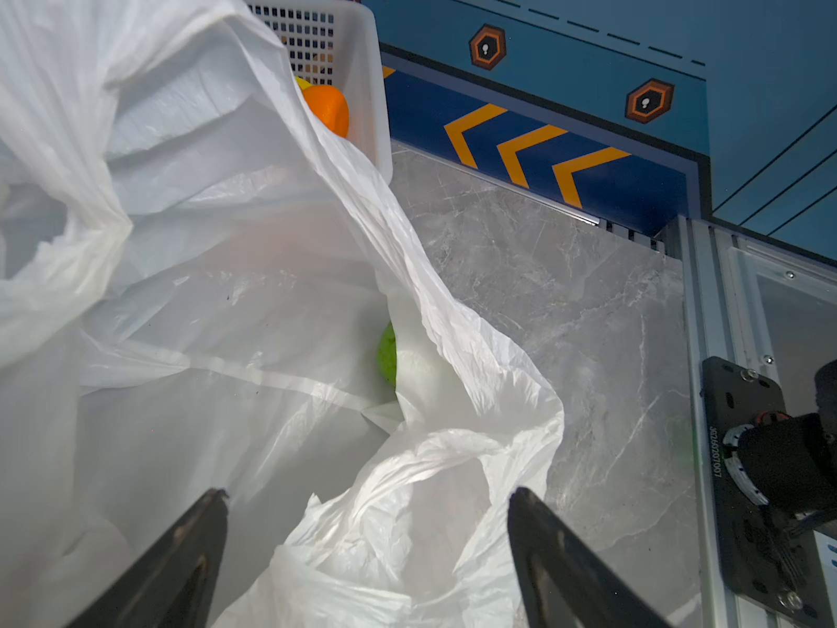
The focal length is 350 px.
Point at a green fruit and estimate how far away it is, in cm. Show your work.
Pixel: (386, 347)
Edge pixels: (386, 327), (386, 380)
Span in the image = 380 - 327 = 53 px
Actual span ≈ 4.3 cm
Distance from the camera = focal length * actual span / span in the image = 350 * 4.3 / 53 = 28.4 cm
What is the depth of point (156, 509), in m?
0.251
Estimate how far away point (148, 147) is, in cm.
13.8
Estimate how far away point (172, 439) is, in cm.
27.5
